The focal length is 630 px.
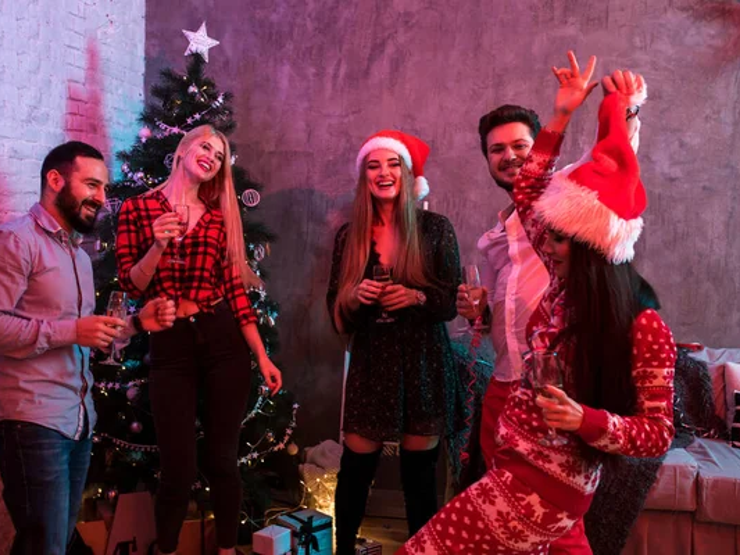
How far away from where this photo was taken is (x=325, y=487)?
3.48 meters

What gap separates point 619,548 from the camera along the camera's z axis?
2.81 meters

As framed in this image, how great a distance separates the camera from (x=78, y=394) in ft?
6.74

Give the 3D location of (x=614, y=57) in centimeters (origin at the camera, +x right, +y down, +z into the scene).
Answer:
(145, -131, 373)

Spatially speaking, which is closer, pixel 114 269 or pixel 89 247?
pixel 114 269

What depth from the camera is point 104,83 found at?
3623 mm

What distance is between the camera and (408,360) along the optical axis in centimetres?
255

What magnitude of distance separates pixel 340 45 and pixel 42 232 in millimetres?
2521

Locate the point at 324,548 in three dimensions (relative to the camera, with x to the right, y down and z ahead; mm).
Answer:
(-215, 1270, 2930)

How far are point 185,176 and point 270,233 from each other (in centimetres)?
82

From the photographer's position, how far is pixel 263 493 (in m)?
3.16

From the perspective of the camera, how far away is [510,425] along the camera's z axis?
5.09ft

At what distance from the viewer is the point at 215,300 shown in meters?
2.47

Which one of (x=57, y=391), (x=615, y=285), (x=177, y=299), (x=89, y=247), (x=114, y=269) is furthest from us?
(x=89, y=247)

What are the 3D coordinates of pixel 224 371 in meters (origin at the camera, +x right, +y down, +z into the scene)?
(-0.57, 0.36, 2.43)

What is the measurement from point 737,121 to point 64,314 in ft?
12.0

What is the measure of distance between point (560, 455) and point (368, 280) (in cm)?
115

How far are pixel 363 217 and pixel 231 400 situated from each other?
918mm

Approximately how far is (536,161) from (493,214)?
2.16m

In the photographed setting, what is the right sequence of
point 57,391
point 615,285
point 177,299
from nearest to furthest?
1. point 615,285
2. point 57,391
3. point 177,299

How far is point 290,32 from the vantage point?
13.2ft

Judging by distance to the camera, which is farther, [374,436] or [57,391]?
[374,436]

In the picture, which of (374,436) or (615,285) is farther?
(374,436)
